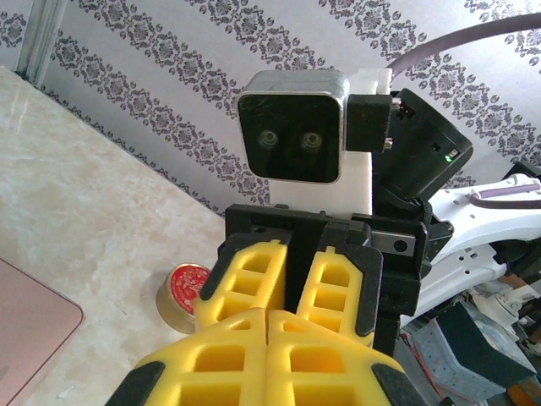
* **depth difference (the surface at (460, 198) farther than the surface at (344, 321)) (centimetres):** 22.1
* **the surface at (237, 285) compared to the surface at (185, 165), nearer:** surface at (237, 285)
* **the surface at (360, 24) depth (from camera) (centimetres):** 58.9
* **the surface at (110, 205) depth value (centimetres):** 55.8
